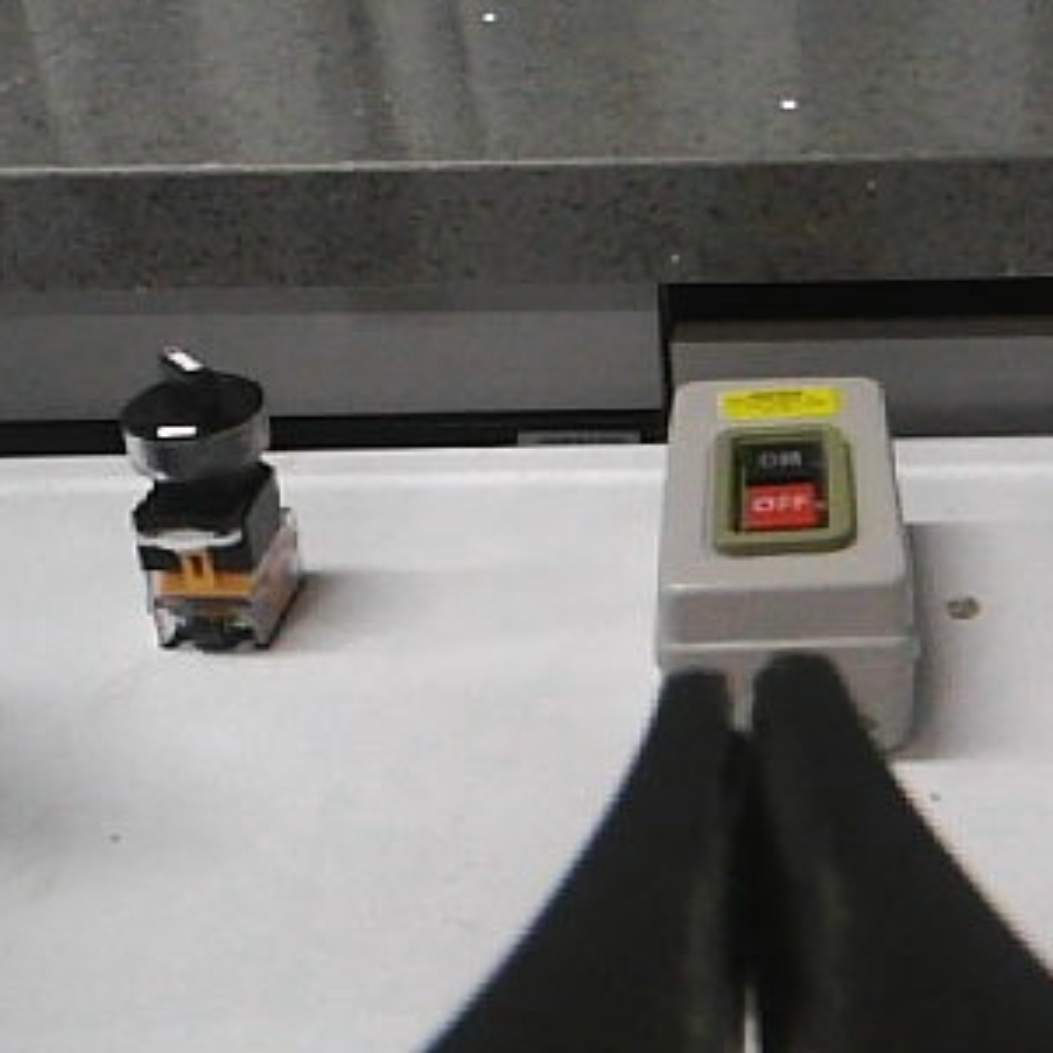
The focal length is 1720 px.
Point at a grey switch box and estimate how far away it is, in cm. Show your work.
Position in the image: (781, 516)
Edges: (659, 563), (907, 563)
Apparent size = 907 - 659 = 248 px
True size: about 5.6 cm
Distance = focal length * true size / apparent size = 1720 * 5.6 / 248 = 38.8 cm
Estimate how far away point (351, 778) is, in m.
0.400
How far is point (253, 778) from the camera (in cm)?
40.2
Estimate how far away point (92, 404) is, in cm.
54.2
